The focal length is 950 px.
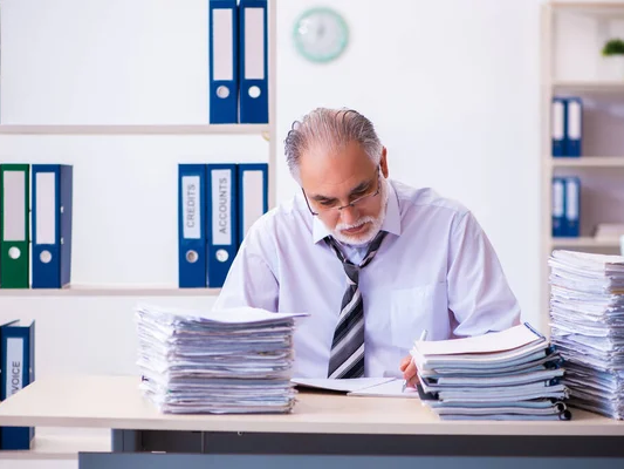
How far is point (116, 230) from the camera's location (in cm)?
456

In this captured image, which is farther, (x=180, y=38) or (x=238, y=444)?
(x=180, y=38)

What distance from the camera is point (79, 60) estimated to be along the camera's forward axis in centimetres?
454

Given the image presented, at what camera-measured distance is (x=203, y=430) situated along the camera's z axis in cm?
159

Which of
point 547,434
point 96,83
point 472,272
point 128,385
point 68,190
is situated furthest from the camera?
point 96,83

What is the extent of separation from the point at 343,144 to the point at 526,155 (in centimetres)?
291

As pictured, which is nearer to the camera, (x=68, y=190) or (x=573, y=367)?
(x=573, y=367)

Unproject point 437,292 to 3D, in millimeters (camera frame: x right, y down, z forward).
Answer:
(308, 142, 2328)

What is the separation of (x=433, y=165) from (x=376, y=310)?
8.41 ft

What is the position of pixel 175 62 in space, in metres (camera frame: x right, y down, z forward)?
(-0.67, -0.84, 4.61)

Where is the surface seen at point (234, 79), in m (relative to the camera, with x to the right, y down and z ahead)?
(-0.23, -0.47, 2.86)

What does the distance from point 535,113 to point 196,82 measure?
172 centimetres

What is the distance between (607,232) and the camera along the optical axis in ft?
15.4

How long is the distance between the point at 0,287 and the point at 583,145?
315cm

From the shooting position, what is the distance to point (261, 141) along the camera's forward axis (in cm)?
462

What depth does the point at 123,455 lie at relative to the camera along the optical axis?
1.59 m

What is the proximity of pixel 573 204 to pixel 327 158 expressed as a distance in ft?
9.30

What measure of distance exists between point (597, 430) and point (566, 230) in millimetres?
3245

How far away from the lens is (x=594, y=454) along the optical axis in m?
1.67

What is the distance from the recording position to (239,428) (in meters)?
1.53

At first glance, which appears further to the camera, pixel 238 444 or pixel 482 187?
pixel 482 187

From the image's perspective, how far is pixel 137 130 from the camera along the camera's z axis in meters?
2.86

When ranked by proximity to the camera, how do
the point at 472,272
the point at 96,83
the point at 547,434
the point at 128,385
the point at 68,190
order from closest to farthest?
the point at 547,434
the point at 128,385
the point at 472,272
the point at 68,190
the point at 96,83
